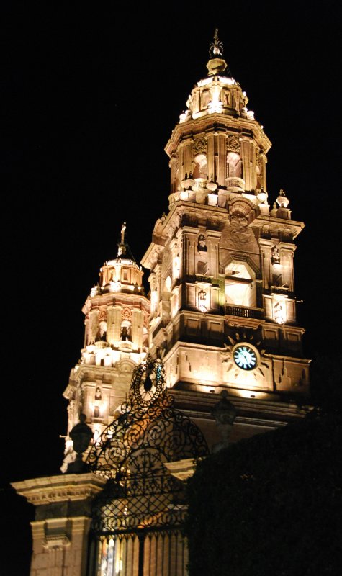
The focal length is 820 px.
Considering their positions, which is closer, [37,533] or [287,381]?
[37,533]

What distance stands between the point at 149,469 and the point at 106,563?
6.84ft

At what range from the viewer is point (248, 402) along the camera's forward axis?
139 ft

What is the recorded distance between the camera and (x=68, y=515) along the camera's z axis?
56.4 feet

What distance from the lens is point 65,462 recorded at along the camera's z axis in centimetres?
5588

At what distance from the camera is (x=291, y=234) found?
50812mm

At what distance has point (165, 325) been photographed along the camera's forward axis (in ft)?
157

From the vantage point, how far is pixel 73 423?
5872 cm

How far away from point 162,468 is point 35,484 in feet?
8.99

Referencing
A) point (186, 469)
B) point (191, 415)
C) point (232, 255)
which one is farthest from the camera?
point (232, 255)

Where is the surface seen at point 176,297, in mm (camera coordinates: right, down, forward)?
(290, 518, 47219)

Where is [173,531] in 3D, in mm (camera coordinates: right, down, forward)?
(45, 5009, 16906)

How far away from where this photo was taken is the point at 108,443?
18.1m

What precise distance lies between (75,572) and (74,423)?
4130cm

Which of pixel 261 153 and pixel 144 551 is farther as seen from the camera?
pixel 261 153

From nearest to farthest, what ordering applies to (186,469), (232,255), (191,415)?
(186,469) < (191,415) < (232,255)

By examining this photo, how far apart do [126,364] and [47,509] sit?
128 feet

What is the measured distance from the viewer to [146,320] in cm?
6309

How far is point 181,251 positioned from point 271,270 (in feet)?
18.6

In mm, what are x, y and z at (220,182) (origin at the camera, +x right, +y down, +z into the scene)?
(3101, -6583, 51188)

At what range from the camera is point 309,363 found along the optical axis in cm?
4691

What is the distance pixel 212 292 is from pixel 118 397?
43.6 ft

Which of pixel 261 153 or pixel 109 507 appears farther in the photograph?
pixel 261 153
